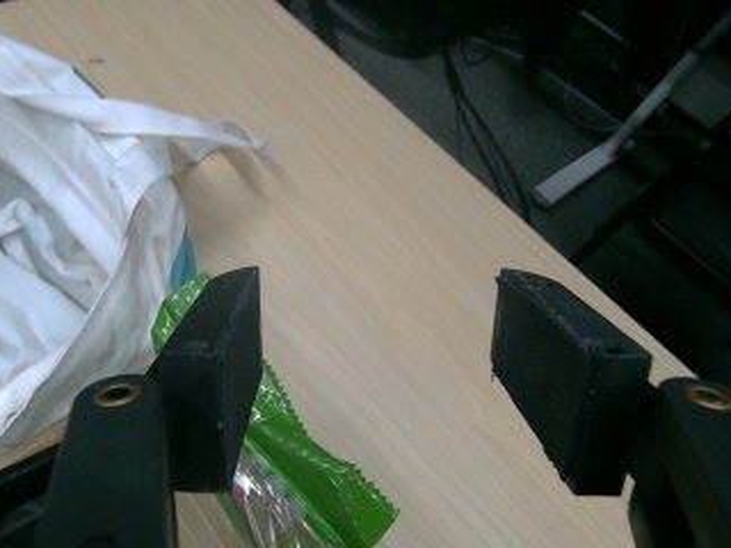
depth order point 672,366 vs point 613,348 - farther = Point 672,366.
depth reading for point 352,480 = 16 cm.
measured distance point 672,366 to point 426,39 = 145 cm.
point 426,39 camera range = 161 cm.
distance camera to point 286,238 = 39 cm.
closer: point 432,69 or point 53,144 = Point 53,144.
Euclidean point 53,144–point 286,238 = 17 cm.
